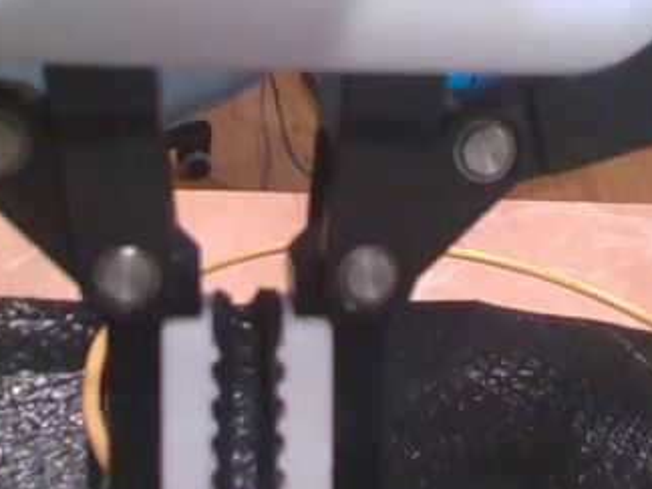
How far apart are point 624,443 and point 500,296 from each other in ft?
0.644

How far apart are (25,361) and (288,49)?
409 millimetres

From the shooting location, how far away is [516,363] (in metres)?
0.525

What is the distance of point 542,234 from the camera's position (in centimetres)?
76.5

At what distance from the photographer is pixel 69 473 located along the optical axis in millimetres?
454

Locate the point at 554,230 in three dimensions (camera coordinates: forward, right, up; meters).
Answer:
(0.770, 0.144, 0.009)

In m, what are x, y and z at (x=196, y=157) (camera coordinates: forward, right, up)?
(2.137, -0.223, 0.148)

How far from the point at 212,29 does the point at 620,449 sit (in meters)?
0.423

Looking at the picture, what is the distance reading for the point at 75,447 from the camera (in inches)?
18.23

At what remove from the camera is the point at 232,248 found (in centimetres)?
70.5

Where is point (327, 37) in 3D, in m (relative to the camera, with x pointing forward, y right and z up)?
(0.104, 0.000, 0.017)

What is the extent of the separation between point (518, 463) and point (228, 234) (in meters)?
0.284

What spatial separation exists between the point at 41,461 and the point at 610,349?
0.814 feet

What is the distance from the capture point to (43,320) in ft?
1.676

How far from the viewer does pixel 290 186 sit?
2.173 metres

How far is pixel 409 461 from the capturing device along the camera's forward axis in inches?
18.70

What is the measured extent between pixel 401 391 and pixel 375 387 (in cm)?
36.2

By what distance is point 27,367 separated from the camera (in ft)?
1.604
